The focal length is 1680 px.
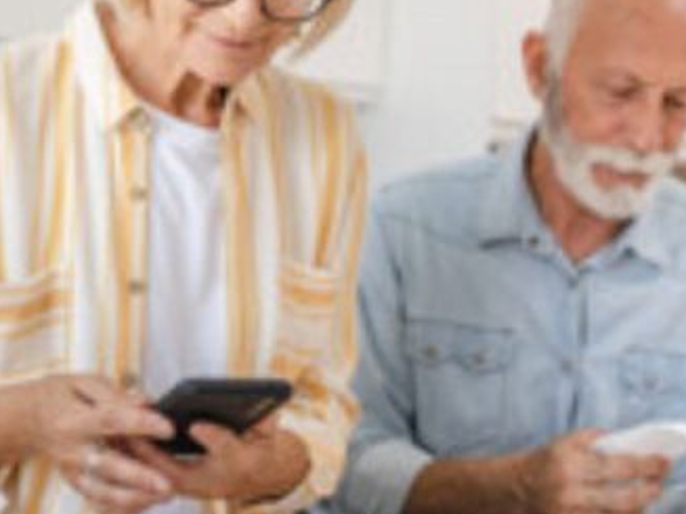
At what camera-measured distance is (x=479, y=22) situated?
293 cm

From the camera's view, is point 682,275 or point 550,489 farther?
point 682,275

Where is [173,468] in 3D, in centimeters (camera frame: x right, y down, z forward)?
(-13, 16, 128)

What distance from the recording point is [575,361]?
6.36 feet

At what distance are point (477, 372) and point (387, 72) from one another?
1088 millimetres

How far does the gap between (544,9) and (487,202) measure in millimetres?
1106

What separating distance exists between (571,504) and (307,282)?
0.34 metres

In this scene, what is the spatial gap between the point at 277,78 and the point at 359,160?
0.36ft

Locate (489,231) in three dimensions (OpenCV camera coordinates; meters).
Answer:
(0.17, -0.03, 1.97)

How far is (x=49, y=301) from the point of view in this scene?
1.44 metres

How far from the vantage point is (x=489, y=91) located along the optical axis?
2.93m

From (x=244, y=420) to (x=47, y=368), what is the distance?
0.84 ft

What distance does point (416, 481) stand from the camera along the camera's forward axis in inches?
68.9

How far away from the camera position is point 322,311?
1.55m

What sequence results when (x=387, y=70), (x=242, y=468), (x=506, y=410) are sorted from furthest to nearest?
(x=387, y=70), (x=506, y=410), (x=242, y=468)

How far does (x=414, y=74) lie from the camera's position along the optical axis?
2940mm

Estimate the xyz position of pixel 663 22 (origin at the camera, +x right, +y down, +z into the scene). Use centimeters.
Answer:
(40, -29, 207)

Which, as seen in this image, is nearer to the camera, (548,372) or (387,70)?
(548,372)

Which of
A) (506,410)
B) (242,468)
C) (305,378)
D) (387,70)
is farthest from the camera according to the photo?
(387,70)

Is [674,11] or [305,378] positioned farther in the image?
[674,11]

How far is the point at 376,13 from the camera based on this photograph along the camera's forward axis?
9.49 feet

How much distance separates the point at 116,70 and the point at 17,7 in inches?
43.3

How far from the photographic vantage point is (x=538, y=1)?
118 inches
